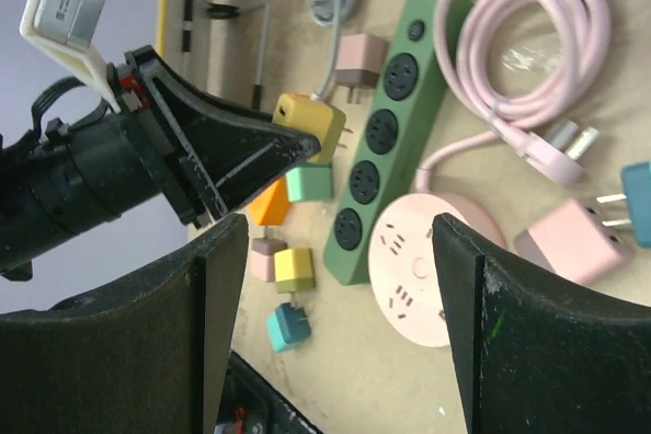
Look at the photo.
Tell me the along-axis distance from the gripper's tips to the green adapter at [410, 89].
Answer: About 6.6 inches.
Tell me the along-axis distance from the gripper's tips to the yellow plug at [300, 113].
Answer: About 5.3 inches.
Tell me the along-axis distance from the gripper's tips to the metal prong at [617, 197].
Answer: About 2.1 inches.
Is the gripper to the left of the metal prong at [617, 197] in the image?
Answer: Yes
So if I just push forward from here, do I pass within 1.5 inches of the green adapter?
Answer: No
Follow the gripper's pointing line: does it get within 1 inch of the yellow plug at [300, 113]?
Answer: No
